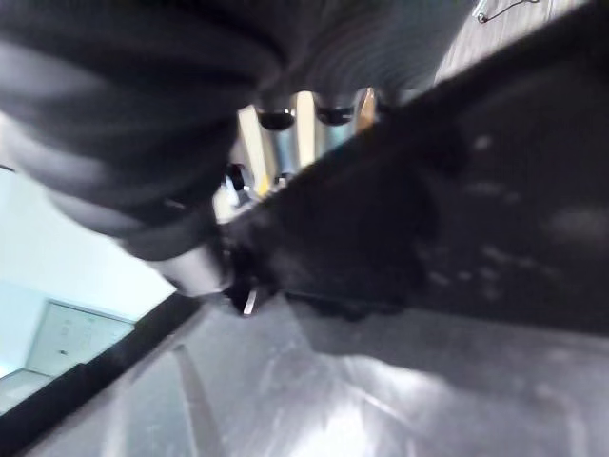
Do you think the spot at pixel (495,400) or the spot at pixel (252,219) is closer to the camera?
The spot at pixel (495,400)

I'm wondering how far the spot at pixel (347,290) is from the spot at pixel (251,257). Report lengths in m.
About 0.046 m

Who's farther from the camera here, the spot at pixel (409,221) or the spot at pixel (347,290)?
The spot at pixel (347,290)

